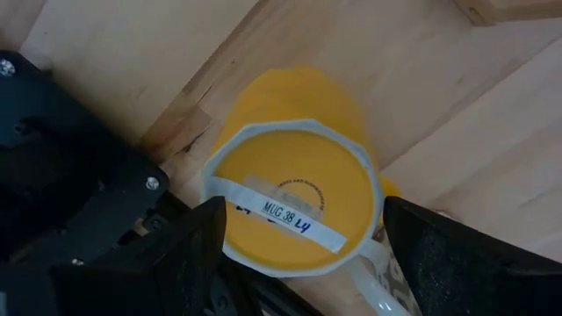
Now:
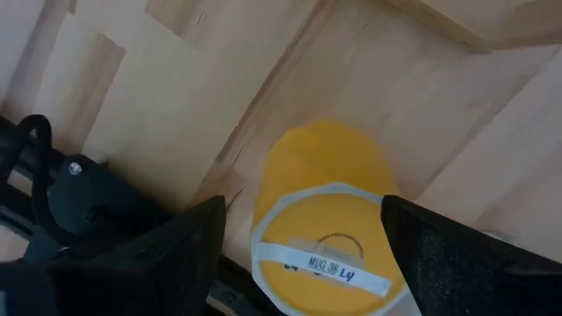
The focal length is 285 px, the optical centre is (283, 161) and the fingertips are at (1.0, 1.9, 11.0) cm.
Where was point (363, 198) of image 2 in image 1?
[335, 142]
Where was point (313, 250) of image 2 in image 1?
[270, 194]
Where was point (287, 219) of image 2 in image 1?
[249, 155]
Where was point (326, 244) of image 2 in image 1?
[286, 189]
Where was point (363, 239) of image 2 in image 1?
[326, 189]
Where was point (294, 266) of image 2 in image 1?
[247, 209]
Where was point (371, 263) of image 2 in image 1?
[330, 217]
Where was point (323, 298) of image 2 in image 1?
[273, 246]
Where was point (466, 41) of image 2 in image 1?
[474, 7]
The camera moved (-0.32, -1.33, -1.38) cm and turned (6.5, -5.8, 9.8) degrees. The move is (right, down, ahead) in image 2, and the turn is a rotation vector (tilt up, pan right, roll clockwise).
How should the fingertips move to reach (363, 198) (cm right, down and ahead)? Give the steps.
Same point in image 1: (335, 142)
Lens distortion: small
Without the rotation = (335, 142) rotated by (-6.5, 5.8, -9.8) degrees = (364, 163)
Shift in y = 163 − 198 = -35 px
Pixels from centre = 163 − 161 = 2 px
Depth = (focal length × move down − pixels from centre × move ahead) / shift = (285 × (-1.33) − 2 × (-1.38)) / (-35) = (-379.05 − (-2.76)) / (-35) = -376.29 / (-35) = 10.8 cm
Right of the camera = (x − centre x) × depth / focal length = (363 − 283) × 10.8 / 285 = 3.0 cm
Down from the camera = (y − centre y) × depth / focal length = (198 − 161) × 10.8 / 285 = 1.4 cm
Offset = (right, down, depth) − fingertips = (3.0, 1.4, 10.8) − (1.0, 1.9, 11.0) = (2.0, -0.5, -0.2) cm
If I closed now, would that point be between the fingertips? maybe
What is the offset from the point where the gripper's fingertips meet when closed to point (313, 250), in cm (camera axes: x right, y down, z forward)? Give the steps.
Same point in image 1: (270, 194)
Lens distortion: small
Without the rotation = (270, 194) rotated by (-6.5, 5.8, -9.8) degrees = (308, 227)
Shift in y = 227 − 250 = -23 px
Pixels from centre = 227 − 161 = 66 px
Depth = (focal length × move down − pixels from centre × move ahead) / shift = (285 × (-1.33) − 66 × (-1.38)) / (-23) = (-379.05 − (-91.08)) / (-23) = -287.97 / (-23) = 12.5 cm
Right of the camera = (x − centre x) × depth / focal length = (313 − 283) × 12.5 / 285 = 1.3 cm
Down from the camera = (y − centre y) × depth / focal length = (250 − 161) × 12.5 / 285 = 3.9 cm
Offset = (right, down, depth) − fingertips = (1.3, 3.9, 12.5) − (1.0, 1.9, 11.0) = (0.3, 2.0, 1.5) cm
If I closed now, would that point be between the fingertips? no
